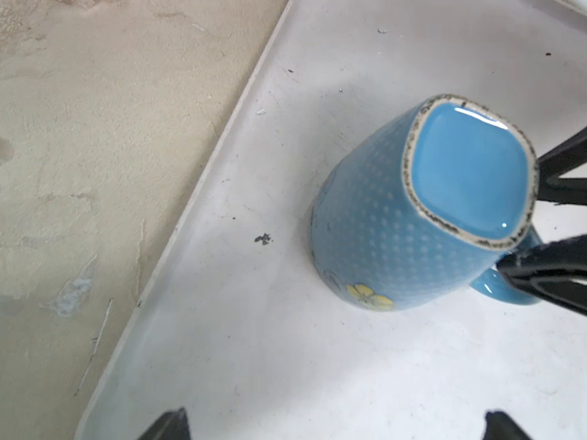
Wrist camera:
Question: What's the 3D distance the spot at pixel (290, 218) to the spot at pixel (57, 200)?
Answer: 120 millimetres.

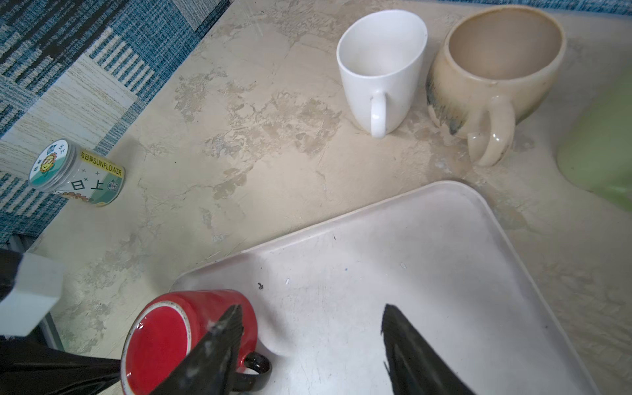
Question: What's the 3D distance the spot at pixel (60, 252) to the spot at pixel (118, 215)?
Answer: 126 millimetres.

